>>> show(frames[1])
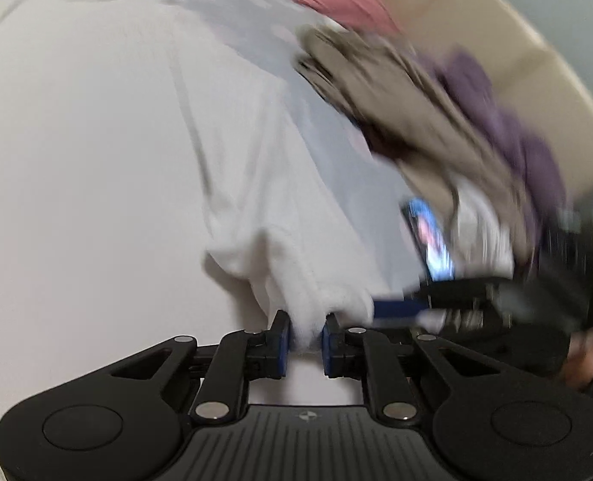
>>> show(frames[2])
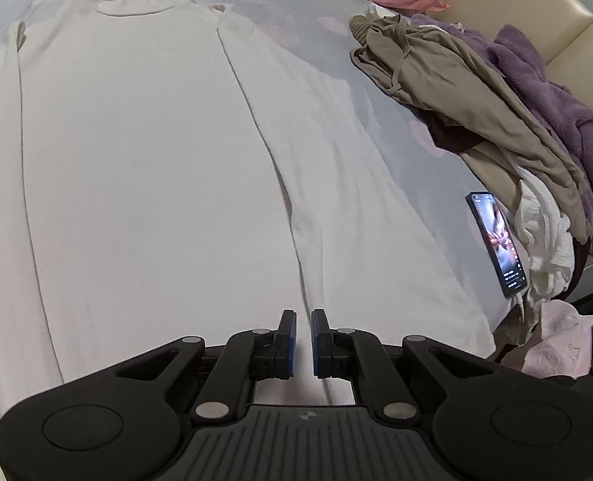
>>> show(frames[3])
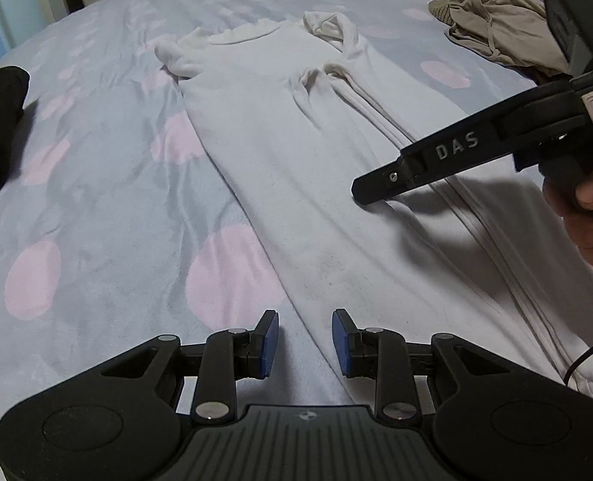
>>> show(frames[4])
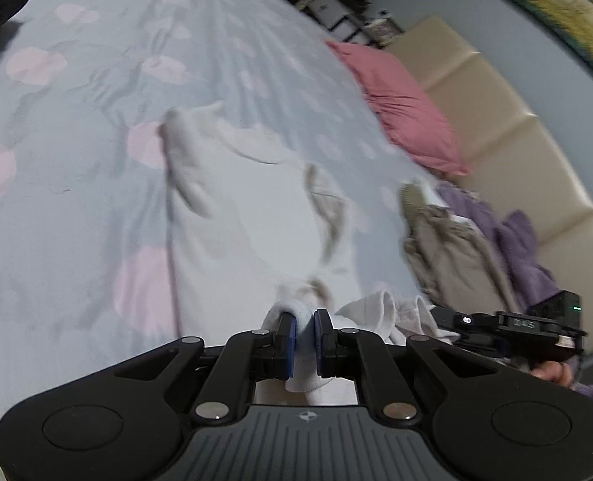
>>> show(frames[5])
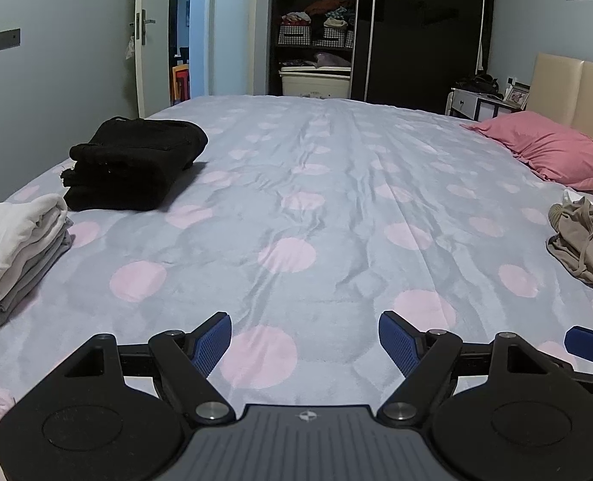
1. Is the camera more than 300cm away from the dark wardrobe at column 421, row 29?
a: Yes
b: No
b: No
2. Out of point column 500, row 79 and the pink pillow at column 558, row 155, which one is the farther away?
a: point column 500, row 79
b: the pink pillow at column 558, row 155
a: point column 500, row 79
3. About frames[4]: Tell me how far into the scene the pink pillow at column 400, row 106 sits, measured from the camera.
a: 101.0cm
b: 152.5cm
a: 101.0cm
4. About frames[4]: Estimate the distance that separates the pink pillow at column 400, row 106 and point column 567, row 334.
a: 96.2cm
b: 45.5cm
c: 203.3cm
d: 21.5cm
a: 96.2cm
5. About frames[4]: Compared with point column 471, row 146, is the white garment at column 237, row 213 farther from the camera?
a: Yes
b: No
b: No
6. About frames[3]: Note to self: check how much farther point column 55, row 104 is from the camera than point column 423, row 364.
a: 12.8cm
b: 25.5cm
b: 25.5cm
